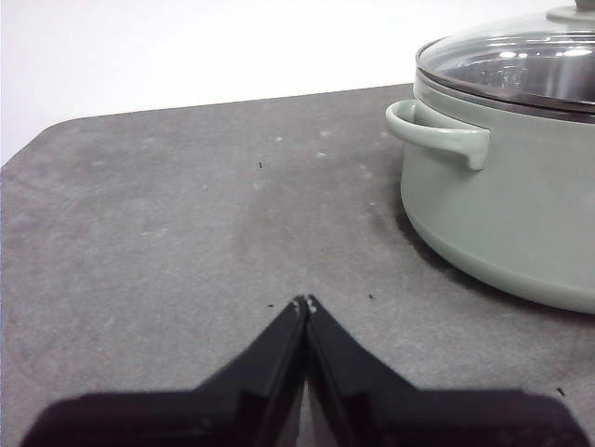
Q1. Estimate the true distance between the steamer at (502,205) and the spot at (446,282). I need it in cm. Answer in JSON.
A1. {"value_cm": 8.5}

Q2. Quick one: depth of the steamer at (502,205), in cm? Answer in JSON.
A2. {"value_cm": 24.7}

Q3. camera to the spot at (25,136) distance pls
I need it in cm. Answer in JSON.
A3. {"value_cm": 69.7}

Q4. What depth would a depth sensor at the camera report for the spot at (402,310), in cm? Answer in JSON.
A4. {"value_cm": 29.2}

